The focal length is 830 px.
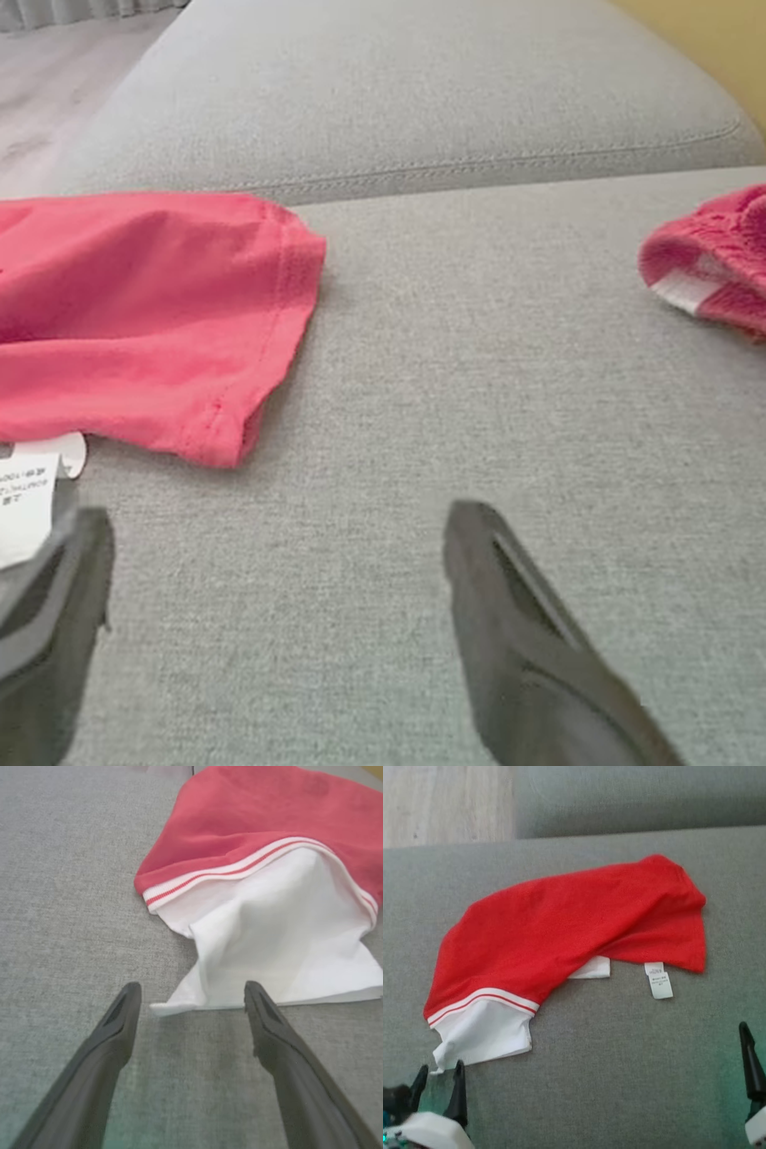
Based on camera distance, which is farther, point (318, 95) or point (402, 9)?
point (402, 9)

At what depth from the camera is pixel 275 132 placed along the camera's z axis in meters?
0.621

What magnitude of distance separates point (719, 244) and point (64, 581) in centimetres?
24.2

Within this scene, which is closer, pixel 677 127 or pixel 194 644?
pixel 194 644

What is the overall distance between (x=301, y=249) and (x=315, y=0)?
78.8 cm

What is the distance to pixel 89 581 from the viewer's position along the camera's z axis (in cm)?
8.9

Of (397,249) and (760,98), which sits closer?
(397,249)

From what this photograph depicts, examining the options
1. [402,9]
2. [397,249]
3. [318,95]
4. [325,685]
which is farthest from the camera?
[402,9]

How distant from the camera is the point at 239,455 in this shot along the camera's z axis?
0.755 ft

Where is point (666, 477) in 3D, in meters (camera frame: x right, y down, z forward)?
(0.074, 0.025, 0.228)

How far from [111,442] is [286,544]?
0.073 meters

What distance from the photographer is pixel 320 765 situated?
163 mm

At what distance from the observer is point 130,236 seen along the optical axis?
0.299m

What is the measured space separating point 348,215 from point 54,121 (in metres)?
2.032

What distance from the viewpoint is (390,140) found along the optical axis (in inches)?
23.79

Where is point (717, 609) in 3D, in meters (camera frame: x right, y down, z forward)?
(0.075, 0.051, 0.193)

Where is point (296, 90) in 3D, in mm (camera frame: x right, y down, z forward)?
(-70, -229, 668)

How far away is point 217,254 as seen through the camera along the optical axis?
0.305 meters

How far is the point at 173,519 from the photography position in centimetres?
21.8

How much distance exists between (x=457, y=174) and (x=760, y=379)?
14.30 inches

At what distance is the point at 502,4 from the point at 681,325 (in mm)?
682

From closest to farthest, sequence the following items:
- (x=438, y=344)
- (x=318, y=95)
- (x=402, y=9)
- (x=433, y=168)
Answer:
(x=438, y=344)
(x=433, y=168)
(x=318, y=95)
(x=402, y=9)

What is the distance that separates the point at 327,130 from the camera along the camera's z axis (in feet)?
2.028
